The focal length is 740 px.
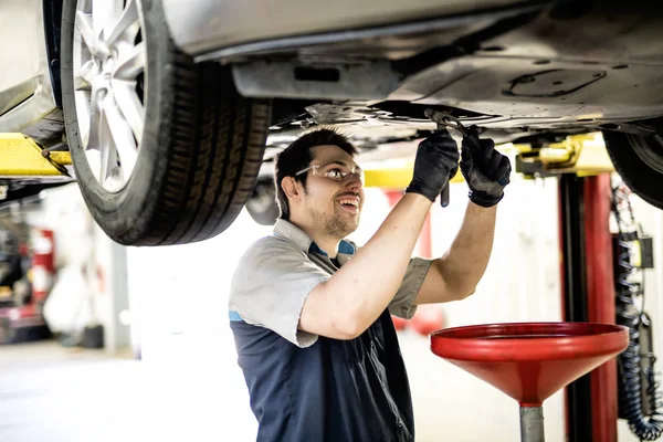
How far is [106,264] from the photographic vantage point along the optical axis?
792 cm

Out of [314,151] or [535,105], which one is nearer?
[535,105]

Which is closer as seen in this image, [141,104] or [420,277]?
[141,104]

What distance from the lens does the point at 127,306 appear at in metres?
7.85

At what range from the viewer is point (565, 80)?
4.18ft

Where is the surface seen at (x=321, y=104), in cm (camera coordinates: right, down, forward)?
(-2, -24, 151)

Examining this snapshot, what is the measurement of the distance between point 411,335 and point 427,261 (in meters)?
2.12

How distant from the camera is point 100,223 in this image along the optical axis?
4.89ft

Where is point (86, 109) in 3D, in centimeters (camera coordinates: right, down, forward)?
(-52, -24, 157)

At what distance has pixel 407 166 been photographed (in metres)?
2.89

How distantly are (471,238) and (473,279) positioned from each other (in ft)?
0.47

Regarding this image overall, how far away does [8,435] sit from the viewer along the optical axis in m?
4.51

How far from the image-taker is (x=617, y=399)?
10.1 ft

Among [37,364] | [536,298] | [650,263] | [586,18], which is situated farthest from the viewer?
[37,364]

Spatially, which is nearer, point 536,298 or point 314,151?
point 314,151

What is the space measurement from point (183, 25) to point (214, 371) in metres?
3.03

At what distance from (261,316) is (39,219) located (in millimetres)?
7523

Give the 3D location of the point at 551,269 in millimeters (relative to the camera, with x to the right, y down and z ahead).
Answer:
(1111, 242, 3711)

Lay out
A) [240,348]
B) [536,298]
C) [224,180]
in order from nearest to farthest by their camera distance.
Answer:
[224,180] < [240,348] < [536,298]

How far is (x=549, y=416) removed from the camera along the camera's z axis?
143 inches

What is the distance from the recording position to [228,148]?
1.30 m

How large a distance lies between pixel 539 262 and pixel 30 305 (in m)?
6.55

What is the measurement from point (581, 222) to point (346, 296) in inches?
73.1
